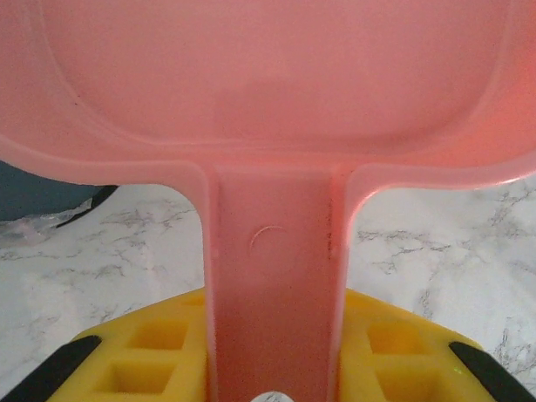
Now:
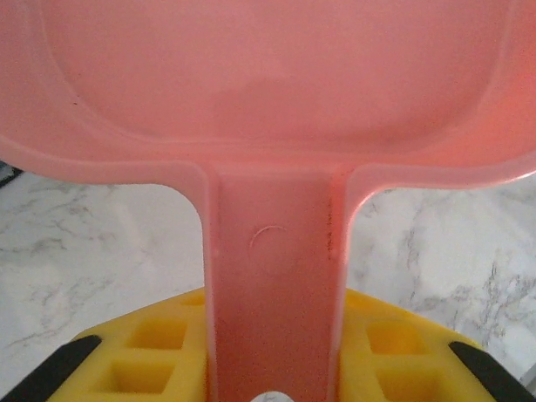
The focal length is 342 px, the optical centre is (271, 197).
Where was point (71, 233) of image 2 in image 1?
[129, 262]
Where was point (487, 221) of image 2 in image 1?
[499, 289]
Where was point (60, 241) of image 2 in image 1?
[120, 268]
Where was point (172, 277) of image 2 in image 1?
hidden
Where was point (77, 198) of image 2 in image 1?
[137, 232]
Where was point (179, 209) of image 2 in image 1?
hidden
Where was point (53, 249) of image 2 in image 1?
[114, 275]
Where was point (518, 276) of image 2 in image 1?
[529, 346]
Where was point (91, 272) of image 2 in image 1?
[142, 298]
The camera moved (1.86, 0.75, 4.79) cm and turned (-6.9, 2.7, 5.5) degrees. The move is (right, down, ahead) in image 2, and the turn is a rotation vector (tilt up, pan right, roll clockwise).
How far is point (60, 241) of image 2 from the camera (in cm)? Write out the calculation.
Same point in image 1: (120, 268)
Lens distortion: small
Corrected for the turn = (120, 268) rotated by (6.9, -2.7, -5.5) degrees = (109, 242)
Shift in x = 109 - 60 = 49 px
Pixels from centre = 109 - 271 = -162 px
Depth = (focal length × move right - pixels from centre × move ahead) / shift = (342 × 1.86 - (-162) × 4.79) / 49 = (636.12 - (-775.98)) / 49 = 1412.1 / 49 = 28.8 cm
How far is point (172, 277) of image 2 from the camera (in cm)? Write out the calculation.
Same point in image 1: hidden, so can't triangulate
Estimated depth ≈ 29.3 cm
